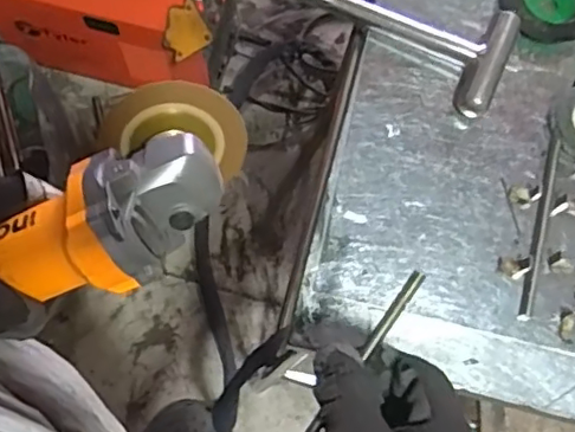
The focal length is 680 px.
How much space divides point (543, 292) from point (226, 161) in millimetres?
270

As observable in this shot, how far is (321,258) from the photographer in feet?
1.757

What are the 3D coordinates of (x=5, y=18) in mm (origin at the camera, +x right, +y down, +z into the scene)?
(-556, -389, 1305)

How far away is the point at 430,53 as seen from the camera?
58.6 cm

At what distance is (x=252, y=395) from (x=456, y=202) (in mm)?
920

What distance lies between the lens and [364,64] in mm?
587

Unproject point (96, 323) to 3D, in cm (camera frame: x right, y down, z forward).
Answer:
(-39.8, 22.4, 139.4)

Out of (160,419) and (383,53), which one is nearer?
(383,53)

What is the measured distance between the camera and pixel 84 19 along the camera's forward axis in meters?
1.245

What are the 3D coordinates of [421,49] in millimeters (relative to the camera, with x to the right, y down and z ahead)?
(115, -143, 586)

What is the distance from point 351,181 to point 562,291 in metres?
0.184

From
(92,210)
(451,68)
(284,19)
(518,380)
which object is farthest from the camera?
(284,19)

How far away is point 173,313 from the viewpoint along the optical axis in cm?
140.7

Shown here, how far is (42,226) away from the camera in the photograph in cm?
40.0

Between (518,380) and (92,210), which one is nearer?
(92,210)

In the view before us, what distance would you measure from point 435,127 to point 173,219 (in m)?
0.266

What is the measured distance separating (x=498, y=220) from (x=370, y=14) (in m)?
0.204

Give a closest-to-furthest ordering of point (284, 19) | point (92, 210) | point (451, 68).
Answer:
point (92, 210) → point (451, 68) → point (284, 19)

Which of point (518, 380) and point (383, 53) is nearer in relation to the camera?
point (518, 380)

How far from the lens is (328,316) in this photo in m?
0.524

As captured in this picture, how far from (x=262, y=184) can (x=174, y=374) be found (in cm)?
43.7

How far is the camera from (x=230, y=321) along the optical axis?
4.596 ft

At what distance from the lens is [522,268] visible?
21.19 inches
